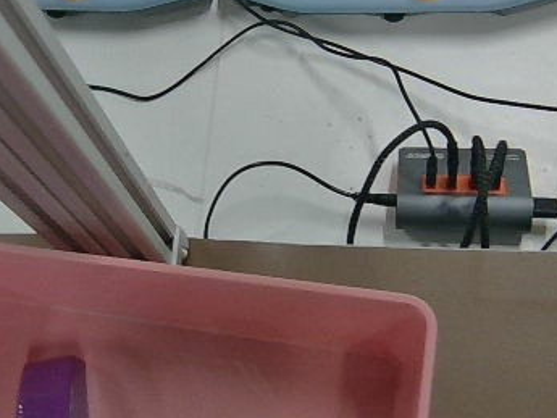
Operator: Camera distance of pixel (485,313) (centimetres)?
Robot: It's about 44 centimetres away.
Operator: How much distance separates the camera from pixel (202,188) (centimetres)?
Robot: Around 61 centimetres.
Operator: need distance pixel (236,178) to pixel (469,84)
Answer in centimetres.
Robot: About 20 centimetres apart.
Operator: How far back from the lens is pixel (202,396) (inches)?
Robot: Depth: 17 inches.
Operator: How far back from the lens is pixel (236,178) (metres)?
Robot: Around 0.61 metres.
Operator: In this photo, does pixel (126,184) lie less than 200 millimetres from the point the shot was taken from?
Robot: No.
